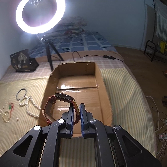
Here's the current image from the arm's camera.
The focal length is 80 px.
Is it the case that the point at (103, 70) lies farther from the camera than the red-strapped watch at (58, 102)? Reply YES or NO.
YES
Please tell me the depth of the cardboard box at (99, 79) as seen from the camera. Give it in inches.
I'd estimate 10.8 inches.
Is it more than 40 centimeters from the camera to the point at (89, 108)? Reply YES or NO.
NO
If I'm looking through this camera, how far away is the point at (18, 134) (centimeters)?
Around 16.2 centimeters.
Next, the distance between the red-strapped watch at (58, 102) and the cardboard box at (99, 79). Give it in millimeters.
The distance is about 164 millimeters.
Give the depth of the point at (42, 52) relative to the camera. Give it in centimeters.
64.1 centimeters from the camera.
